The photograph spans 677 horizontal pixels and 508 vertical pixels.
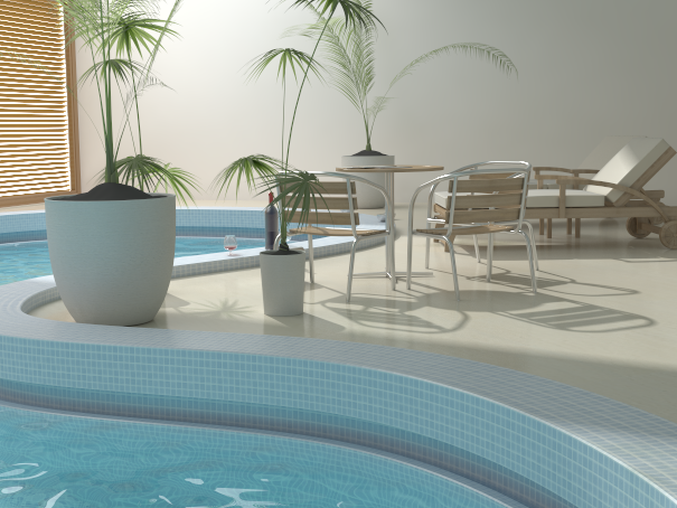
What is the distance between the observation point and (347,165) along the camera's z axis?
12092 millimetres

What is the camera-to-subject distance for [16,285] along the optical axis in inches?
229

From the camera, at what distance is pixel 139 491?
3.40m

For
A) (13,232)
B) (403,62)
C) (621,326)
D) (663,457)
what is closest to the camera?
(663,457)

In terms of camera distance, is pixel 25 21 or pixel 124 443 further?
pixel 25 21

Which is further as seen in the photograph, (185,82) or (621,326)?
(185,82)

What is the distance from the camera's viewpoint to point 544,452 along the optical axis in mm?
3039

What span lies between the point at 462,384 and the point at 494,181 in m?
2.46

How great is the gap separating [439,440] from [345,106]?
33.1 ft

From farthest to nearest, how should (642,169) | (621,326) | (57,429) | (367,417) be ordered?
(642,169) > (621,326) > (57,429) > (367,417)

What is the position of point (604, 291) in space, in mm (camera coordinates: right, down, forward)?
(1560, 219, 5878)

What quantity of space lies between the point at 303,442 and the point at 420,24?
9.67m

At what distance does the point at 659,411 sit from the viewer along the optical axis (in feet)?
11.2

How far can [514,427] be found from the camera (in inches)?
125

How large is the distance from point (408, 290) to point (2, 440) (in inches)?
108

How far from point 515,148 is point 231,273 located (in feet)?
21.8

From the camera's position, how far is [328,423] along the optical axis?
3.99 m

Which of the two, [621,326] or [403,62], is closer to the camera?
[621,326]

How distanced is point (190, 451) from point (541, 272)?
350cm

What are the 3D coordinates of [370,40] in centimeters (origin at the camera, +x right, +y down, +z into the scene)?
(42, -280, 1302)

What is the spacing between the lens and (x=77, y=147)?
48.2ft

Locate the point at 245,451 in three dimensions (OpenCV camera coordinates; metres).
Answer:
(-0.36, 0.76, 3.82)

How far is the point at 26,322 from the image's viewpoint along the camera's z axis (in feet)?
15.3
